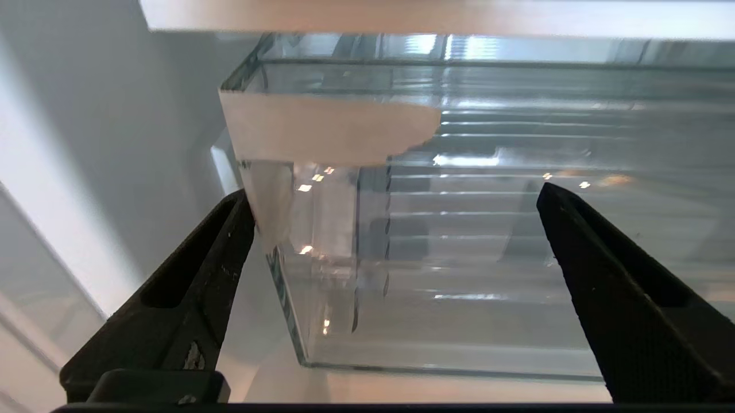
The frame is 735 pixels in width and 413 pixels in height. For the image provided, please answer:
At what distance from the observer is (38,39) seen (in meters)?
0.10

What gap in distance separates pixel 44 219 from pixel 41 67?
0.166 ft

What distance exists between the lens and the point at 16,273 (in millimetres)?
136

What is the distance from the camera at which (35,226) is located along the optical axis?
0.12 meters

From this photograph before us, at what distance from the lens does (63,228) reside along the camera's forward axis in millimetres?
126

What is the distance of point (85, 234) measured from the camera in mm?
129

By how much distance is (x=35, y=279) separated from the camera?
0.14 metres

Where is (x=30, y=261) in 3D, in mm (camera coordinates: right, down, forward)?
(-123, 20, 132)

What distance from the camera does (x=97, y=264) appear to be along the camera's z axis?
137 millimetres

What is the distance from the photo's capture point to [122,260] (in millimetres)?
139

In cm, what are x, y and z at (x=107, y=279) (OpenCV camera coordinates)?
(-10.2, 2.8, 14.2)

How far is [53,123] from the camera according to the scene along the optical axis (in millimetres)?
109

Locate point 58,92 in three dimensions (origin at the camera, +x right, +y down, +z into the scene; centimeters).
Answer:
(-9.2, -3.4, 10.8)
